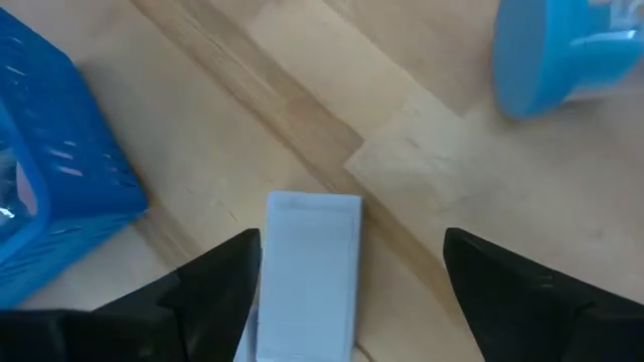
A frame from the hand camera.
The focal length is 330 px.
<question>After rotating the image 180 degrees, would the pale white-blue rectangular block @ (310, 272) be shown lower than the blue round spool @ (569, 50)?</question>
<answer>no</answer>
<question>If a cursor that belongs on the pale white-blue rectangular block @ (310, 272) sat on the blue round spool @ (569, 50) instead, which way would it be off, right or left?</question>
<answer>right</answer>
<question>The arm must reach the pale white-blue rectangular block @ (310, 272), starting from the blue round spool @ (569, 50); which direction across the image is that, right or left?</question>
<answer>left</answer>
